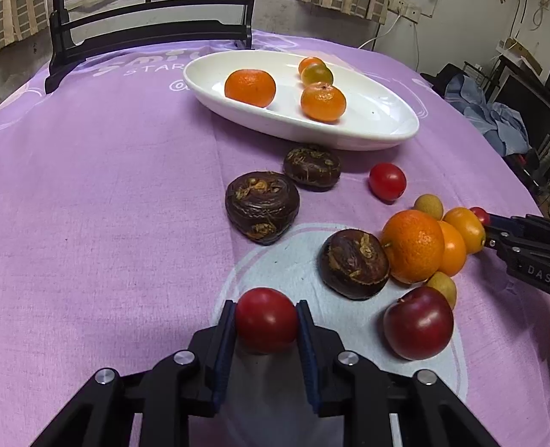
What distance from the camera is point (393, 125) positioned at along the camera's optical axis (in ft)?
0.866

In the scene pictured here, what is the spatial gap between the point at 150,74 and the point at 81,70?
201 millimetres

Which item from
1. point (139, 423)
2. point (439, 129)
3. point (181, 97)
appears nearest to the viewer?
point (139, 423)

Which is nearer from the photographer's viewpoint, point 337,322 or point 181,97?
point 337,322

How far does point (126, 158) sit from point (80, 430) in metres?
0.190

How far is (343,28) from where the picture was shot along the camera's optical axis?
0.882 metres

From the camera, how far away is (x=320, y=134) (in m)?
0.174

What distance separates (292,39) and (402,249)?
531 millimetres

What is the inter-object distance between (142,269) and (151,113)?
0.174m

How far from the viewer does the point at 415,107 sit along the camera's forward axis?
350 mm

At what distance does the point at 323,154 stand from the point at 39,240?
0.696 feet

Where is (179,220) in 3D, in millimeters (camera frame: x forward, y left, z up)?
(153, 58, 3)

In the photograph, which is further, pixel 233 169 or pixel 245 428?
pixel 233 169

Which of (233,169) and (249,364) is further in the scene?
(233,169)

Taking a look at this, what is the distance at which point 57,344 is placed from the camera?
0.091m

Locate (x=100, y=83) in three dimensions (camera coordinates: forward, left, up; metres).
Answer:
(0.267, 0.237, 0.202)

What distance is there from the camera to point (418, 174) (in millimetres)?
237

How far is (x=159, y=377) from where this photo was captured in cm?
6.2

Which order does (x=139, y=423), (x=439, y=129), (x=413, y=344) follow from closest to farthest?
(x=139, y=423), (x=413, y=344), (x=439, y=129)

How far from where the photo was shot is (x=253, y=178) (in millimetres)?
155

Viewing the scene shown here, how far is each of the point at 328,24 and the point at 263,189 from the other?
3.695 ft

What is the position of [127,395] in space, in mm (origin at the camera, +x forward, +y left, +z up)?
(58, 45, -52)

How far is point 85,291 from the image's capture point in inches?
4.47
